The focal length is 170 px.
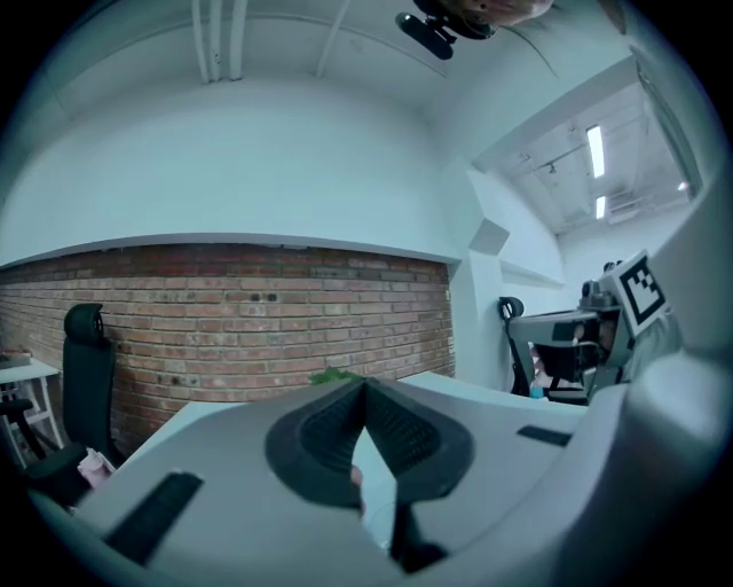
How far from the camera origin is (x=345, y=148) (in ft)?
2.572

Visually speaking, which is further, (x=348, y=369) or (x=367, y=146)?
(x=367, y=146)

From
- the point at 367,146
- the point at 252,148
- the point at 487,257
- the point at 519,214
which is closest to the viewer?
the point at 252,148

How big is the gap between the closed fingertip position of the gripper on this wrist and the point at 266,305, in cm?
69.3

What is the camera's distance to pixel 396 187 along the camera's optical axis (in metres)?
0.880

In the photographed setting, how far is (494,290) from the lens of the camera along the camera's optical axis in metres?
1.006

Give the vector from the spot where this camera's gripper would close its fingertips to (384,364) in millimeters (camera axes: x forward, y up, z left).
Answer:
(720, -308, -84)

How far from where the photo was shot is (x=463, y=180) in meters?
0.933

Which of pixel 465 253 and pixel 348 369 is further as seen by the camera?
pixel 465 253

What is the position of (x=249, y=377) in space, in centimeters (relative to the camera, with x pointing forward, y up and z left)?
(57.7, -34.5, 47.3)

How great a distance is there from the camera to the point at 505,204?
64.41 inches

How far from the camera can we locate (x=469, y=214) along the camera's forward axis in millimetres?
932

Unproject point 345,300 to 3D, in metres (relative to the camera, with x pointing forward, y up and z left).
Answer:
(0.805, -0.039, 0.098)

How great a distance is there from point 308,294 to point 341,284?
16.2 centimetres

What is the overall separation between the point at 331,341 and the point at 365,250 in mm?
455

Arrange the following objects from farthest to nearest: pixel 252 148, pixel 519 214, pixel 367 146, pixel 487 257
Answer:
pixel 519 214
pixel 487 257
pixel 367 146
pixel 252 148

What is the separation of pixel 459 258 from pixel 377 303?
0.614 meters

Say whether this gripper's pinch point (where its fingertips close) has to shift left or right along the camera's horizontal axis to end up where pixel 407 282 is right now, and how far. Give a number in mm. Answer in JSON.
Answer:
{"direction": "right", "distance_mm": 228}

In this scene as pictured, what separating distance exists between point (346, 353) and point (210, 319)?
0.605m

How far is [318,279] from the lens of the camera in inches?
30.29

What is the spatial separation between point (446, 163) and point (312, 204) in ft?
3.948

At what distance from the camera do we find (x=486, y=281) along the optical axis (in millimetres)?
989

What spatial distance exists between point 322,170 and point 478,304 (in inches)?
44.11

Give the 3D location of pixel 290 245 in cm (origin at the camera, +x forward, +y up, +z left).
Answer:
(73.3, 21.4, 34.5)

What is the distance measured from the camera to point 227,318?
583 millimetres

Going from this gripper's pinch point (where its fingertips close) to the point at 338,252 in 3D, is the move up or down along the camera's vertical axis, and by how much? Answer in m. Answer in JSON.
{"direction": "up", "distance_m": 0.250}

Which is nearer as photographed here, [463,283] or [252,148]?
[252,148]
